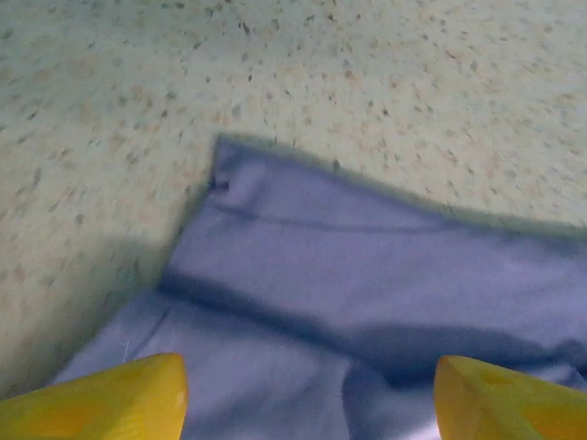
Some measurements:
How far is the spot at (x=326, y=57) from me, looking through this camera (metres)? 0.166 metres
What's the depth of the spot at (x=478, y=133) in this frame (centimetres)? 18.8 centimetres
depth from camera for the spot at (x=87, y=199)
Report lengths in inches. 6.1 inches
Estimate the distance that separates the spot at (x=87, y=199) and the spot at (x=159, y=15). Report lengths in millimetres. 69 millimetres
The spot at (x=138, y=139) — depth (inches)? 6.1 inches
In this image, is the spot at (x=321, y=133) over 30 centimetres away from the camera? No
